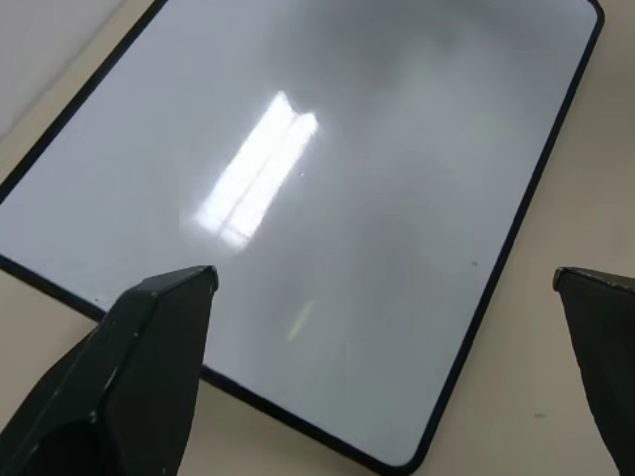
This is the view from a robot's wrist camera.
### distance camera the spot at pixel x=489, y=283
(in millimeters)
Approx. 212mm.

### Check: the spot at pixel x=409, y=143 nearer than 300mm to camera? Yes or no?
Yes.

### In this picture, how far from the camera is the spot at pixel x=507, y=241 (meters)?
Approx. 0.218m.

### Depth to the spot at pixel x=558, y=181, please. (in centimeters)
Approx. 22.7cm.

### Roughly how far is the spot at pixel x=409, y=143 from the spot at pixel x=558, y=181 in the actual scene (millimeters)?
Approx. 71mm.

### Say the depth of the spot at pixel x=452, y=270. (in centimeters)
Approx. 21.2cm.

